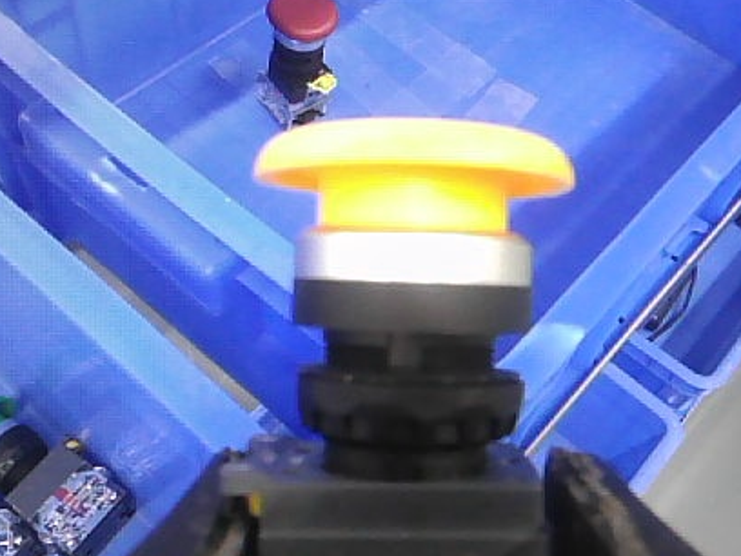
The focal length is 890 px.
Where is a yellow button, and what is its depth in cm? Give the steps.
Pixel: (384, 175)
Endpoints: (255, 171), (572, 177)
Apparent span = sqrt((572 - 255)**2 + (177 - 171)**2) = 317 px
True span ~ 3.9 cm
Distance = focal length * true span / apparent span = 890 * 3.9 / 317 = 10.9 cm
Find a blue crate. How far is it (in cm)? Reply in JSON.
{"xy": [665, 48], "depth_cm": 61.2}
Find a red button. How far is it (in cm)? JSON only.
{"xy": [302, 11], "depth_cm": 48.0}
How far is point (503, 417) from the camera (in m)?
0.109
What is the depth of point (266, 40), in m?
0.569
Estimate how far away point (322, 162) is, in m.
0.102
